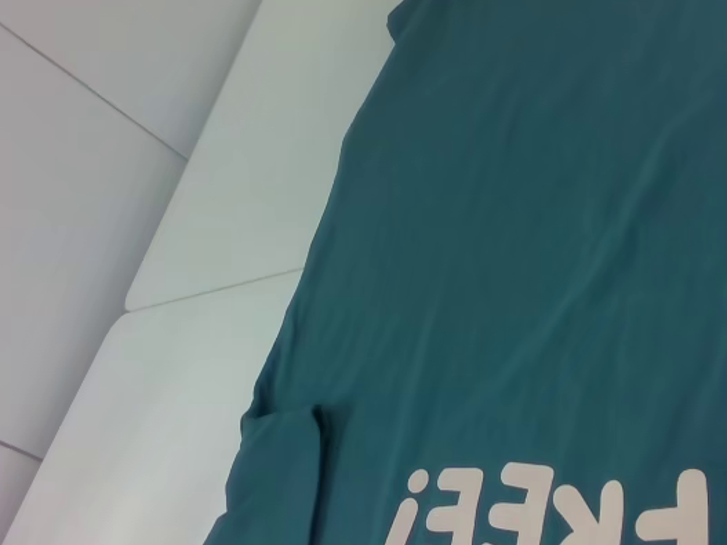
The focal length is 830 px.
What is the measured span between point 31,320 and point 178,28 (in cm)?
39.4

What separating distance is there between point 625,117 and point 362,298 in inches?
8.05

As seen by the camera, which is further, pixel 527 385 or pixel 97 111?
pixel 97 111

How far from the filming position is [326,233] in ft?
2.113

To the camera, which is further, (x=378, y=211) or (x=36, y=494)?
(x=36, y=494)

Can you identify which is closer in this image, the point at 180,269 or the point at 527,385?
the point at 527,385

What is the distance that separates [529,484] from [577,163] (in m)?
0.193

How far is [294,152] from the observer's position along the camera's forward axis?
783 millimetres

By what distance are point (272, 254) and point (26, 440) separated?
365mm

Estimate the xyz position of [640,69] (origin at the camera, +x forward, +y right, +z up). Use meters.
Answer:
(0.486, 0.159, 0.116)

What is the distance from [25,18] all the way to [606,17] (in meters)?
0.636

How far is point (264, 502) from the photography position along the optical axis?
1.702 ft

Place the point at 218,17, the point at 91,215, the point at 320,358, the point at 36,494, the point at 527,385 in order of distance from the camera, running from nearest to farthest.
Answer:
the point at 527,385 → the point at 320,358 → the point at 36,494 → the point at 91,215 → the point at 218,17

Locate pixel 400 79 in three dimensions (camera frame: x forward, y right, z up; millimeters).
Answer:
(684, 30, 157)

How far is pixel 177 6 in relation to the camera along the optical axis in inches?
40.32

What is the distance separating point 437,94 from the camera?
0.636 metres

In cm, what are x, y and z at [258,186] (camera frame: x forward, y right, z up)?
(80.2, -10.0, 8.2)

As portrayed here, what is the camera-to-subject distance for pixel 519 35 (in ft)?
1.966

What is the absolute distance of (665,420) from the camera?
0.353 meters

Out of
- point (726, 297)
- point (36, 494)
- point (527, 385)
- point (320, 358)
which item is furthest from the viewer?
point (36, 494)

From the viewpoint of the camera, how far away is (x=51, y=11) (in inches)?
36.31

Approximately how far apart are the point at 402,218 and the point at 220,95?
1.713ft

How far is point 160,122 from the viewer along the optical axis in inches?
39.01
